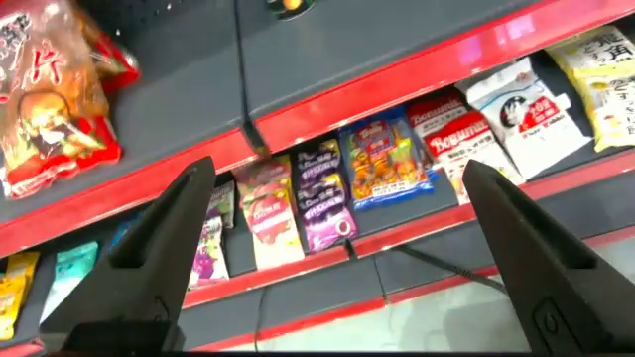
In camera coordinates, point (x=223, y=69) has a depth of 40 centimetres.
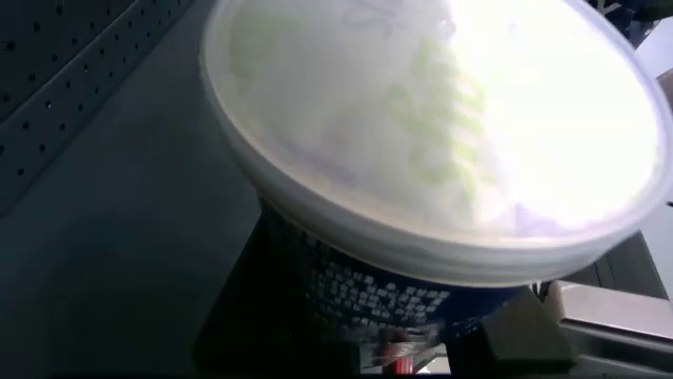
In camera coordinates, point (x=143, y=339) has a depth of 22 centimetres.
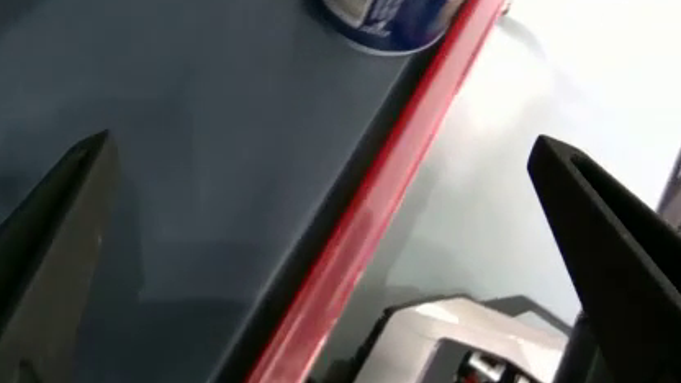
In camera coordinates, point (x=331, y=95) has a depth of 22 centimetres.
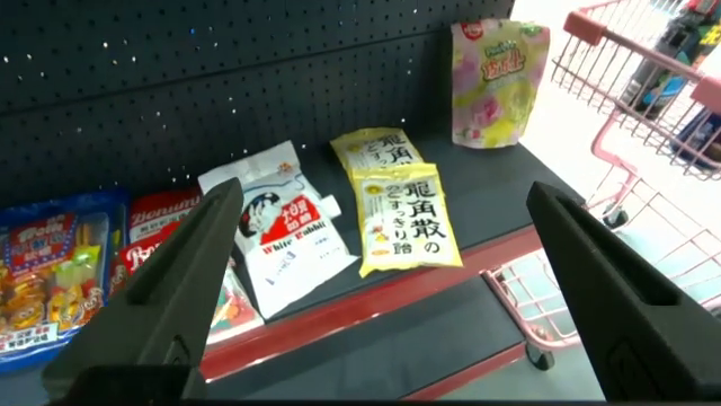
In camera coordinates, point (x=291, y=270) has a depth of 46 centimetres.
